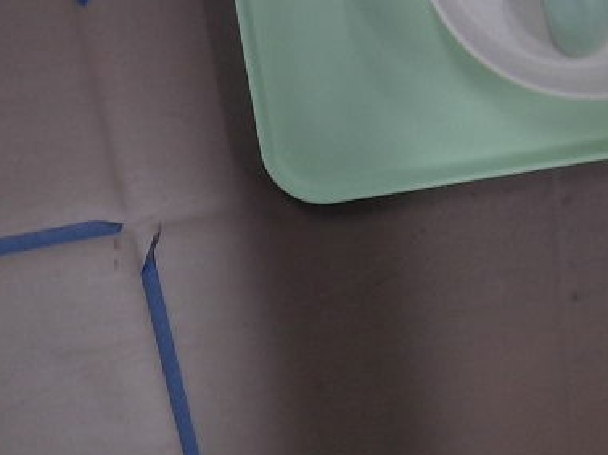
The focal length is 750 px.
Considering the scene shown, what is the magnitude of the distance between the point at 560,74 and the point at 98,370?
317 mm

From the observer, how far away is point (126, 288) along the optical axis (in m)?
0.44

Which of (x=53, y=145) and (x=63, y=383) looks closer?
(x=53, y=145)

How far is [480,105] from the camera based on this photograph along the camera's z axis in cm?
42.6

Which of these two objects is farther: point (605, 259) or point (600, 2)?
point (605, 259)

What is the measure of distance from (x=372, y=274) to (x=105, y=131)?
0.17 m

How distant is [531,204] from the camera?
442 mm

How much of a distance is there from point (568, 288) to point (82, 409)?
30.4 cm

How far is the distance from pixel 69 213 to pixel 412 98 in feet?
0.67

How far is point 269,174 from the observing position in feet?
1.41

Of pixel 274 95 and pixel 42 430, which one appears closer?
pixel 274 95

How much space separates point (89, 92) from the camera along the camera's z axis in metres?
0.41

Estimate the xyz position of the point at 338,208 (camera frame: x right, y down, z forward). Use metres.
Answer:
(0.020, -0.011, 0.437)

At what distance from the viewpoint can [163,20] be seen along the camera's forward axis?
1.343ft

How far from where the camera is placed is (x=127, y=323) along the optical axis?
44.5 cm

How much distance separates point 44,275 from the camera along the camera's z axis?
1.430 feet

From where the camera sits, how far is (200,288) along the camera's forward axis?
0.44 meters

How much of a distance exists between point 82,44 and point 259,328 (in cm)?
19.0

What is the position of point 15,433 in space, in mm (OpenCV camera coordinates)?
(-180, 128, 457)

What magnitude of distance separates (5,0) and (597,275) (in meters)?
0.37

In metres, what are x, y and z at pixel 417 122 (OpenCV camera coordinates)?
(0.063, -0.058, 0.426)
